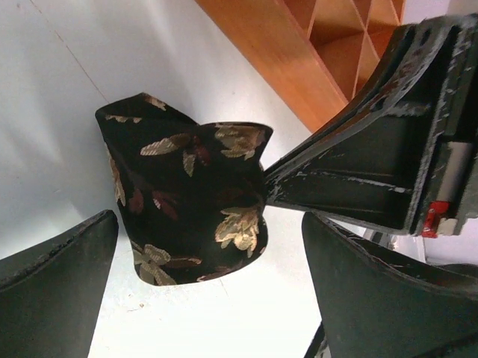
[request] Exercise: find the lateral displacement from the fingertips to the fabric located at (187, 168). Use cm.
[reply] Left 0.8 centimetres.
